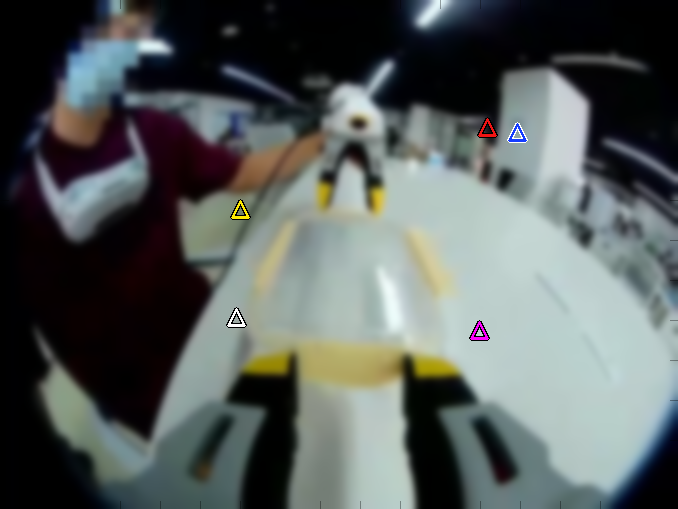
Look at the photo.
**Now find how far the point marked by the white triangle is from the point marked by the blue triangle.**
~3.47 metres.

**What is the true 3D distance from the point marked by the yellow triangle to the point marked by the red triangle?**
~3.95 metres.

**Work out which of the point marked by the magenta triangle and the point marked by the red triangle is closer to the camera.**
The point marked by the magenta triangle.

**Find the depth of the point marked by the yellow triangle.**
~2.62 metres.

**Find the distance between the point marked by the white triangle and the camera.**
~0.22 metres.

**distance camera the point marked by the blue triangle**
~2.04 metres.

